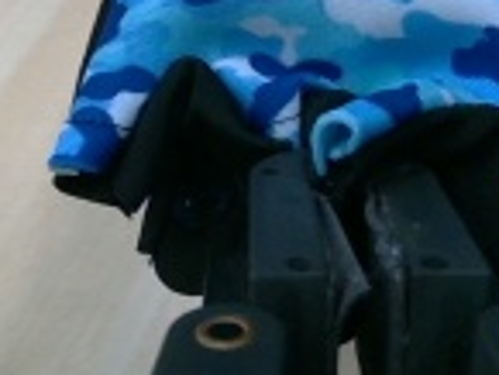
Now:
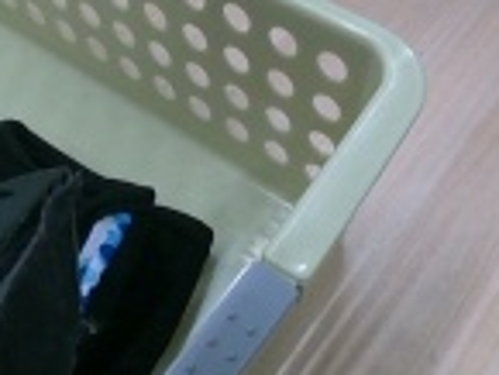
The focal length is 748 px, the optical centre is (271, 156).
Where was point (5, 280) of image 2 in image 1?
on the gripper
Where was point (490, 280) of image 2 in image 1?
out of view
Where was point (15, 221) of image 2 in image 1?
on the gripper
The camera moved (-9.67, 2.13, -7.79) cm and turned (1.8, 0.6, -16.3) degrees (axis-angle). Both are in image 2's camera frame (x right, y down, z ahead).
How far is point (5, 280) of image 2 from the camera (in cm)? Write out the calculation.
Same point in image 1: it moves with the camera, so can't triangulate
Depth by eye ~ 7.6 cm
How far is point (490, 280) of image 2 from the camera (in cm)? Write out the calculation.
Same point in image 1: out of view, so can't triangulate
Depth by eye ~ 22.9 cm
